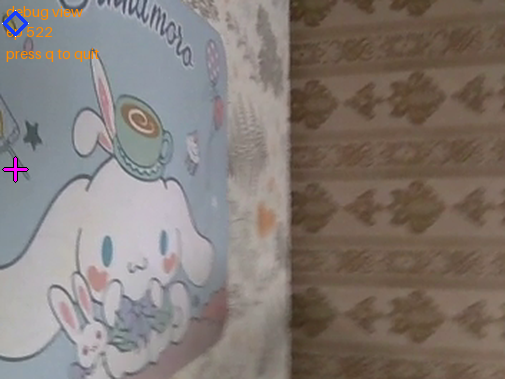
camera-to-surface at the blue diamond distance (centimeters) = 11.1
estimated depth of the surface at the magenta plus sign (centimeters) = 11.0
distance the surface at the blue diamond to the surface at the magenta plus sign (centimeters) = 2.9
